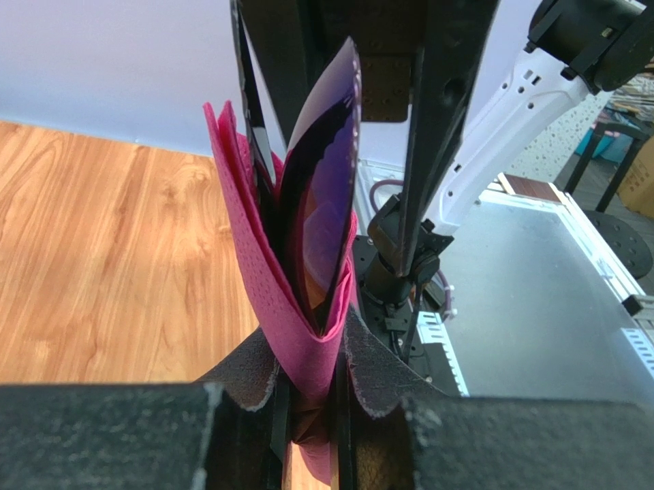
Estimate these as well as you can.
In this image, the depth of the dark purple spoon at [325, 194] is roughly 3.5 inches.
In camera coordinates, the paper napkin at [270, 276] has a depth of 3.4 inches.
Seen from the camera, the thin black strip at [257, 154] lies at a depth of 3.7 inches.
Measured point to point, the paper napkin at [270, 276] and the thin black strip at [257, 154] are 1.1 inches apart.
